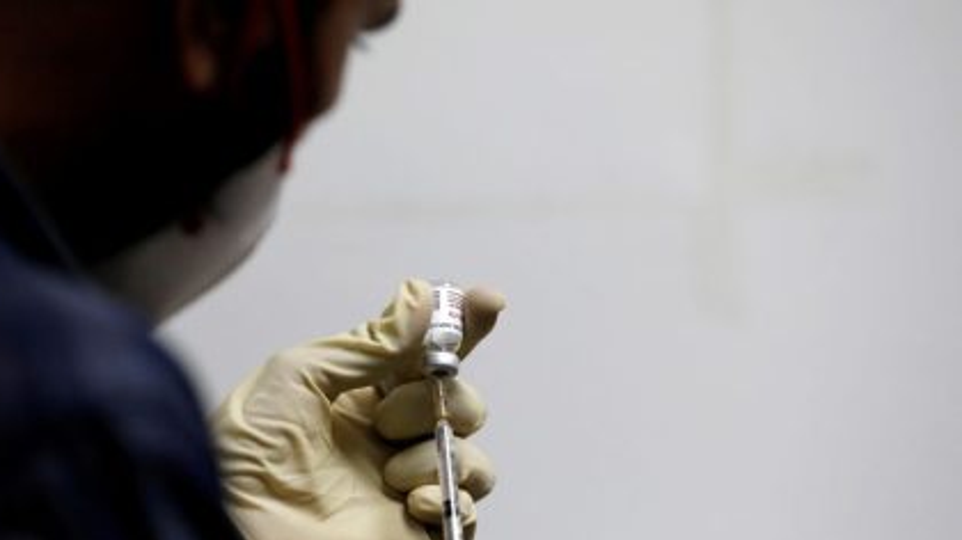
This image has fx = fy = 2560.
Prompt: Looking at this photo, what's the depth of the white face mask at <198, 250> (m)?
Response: Maybe 1.241 m.

